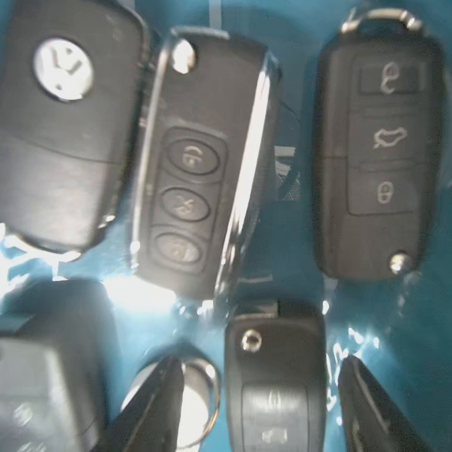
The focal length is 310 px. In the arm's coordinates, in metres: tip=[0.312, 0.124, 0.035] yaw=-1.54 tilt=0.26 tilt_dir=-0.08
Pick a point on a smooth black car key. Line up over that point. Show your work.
Smooth black car key: at (277, 383)
Going straight down, the gripper lands at: (260, 361)
Offset right in the picture ≈ 0.006 m
Offset up in the picture ≈ -0.008 m
Picture right, in the arm's axes = (cos(yaw), sin(yaw)) = (cos(-1.54), sin(-1.54)) = (0.031, -1.000)
Picture up, in the arm's axes = (-sin(yaw), cos(yaw)) = (1.000, 0.031)
Move = offset right * picture right + offset up * picture up = 0.006 * (0.031, -1.000) + (-0.008) * (1.000, 0.031) = (-0.008, -0.006) m
New position = tip + move = (0.312, 0.124) + (-0.008, -0.006) = (0.304, 0.118) m
Distance to move = sqrt((-0.008)^2 + (-0.006)^2) = 0.010 m
Already lined up (within 0.02 m)? 0.010 < 0.02, so yes
